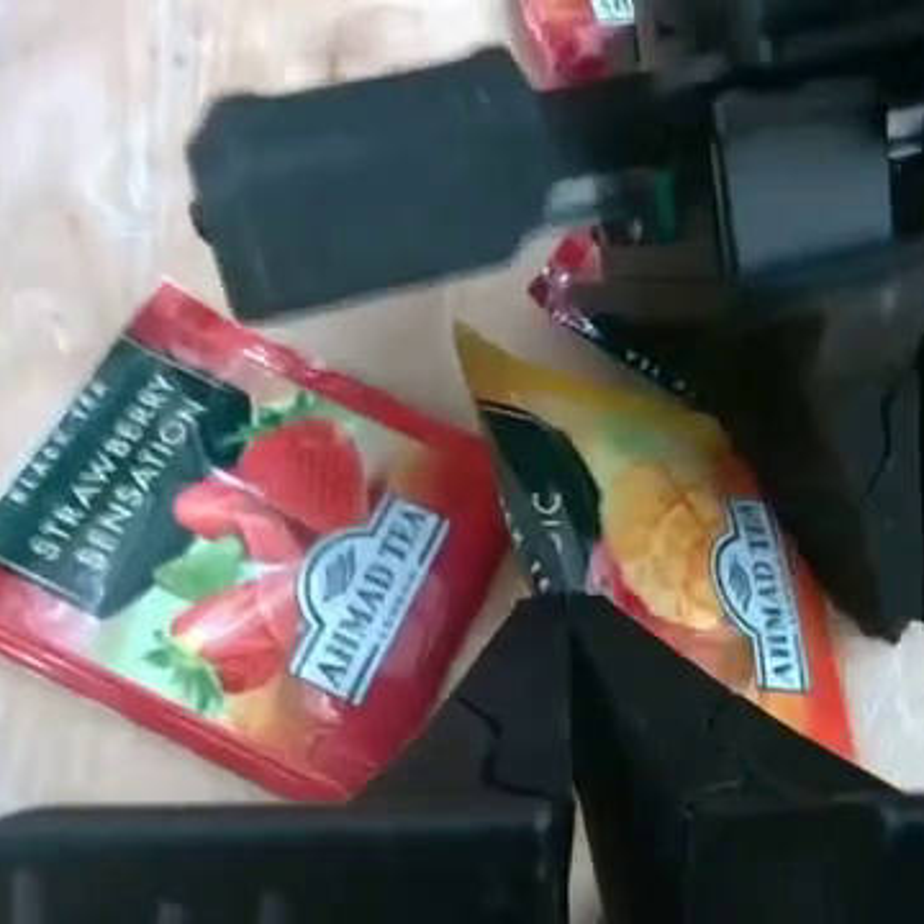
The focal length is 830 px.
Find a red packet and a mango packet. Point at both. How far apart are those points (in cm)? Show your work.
Red packet: pixel (232, 553), depth ≈ 13.0 cm
Mango packet: pixel (642, 527), depth ≈ 13.1 cm
Offset across the image ≈ 6.5 cm
Depth offset = 13.1 - 13.0 = 0.1 cm
Straight-line distance = √(offset across the image² + depth offset²) = √(6.5² + 0.1²) = 6.5 cm
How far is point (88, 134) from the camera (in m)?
0.160
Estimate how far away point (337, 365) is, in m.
0.148
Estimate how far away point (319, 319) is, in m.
0.152
